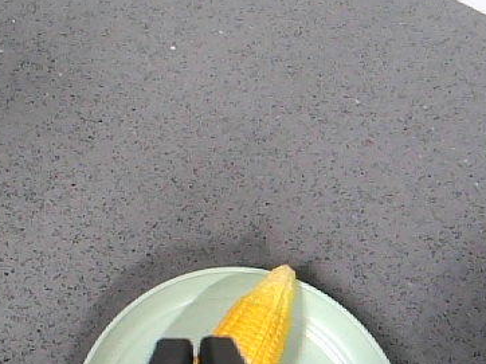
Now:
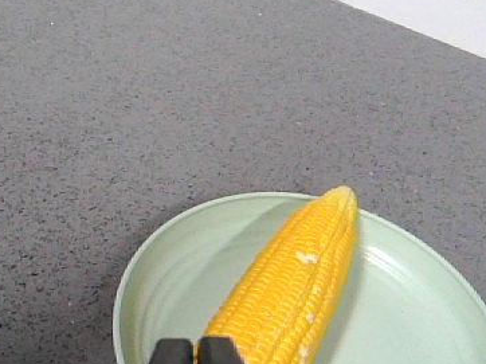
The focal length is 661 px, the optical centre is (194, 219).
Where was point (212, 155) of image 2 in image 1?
[173, 195]
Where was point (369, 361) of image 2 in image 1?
out of view
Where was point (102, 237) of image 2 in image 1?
[66, 311]
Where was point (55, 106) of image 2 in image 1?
[20, 145]
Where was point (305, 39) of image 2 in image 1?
[284, 9]
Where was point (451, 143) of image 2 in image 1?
[422, 152]
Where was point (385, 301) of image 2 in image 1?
out of view
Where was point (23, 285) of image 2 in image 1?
out of view
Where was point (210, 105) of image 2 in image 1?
[174, 125]
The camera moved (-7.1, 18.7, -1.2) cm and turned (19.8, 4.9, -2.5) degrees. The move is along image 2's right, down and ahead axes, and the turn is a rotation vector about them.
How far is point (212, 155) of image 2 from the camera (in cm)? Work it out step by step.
Match in image 1: (173, 195)
Lens distortion: small
Without the rotation = (173, 195) rotated by (-19.8, -4.9, 2.5) degrees = (109, 429)
Disparity in y = 429 - 155 = 274 px
Pixels from centre = 429 - 219 = 210 px
Depth = (focal length * move down - pixels from centre * move ahead) / disparity = (661 * 18.7 - 210 * (-1.2)) / 274 = (12360.7 - (-252)) / 274 = 12612.7 / 274 = 46.0 cm
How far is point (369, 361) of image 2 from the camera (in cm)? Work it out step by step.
Match in image 1: out of view, so can't triangulate
Depth by eye ≈ 34.4 cm
